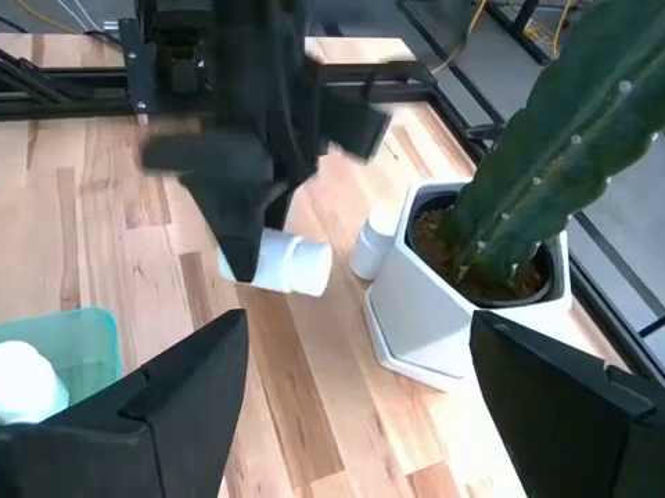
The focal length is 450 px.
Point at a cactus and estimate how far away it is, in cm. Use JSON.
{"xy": [622, 83], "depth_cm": 20.8}
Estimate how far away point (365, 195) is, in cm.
53.7
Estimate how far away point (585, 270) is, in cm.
51.0
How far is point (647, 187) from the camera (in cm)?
220.4
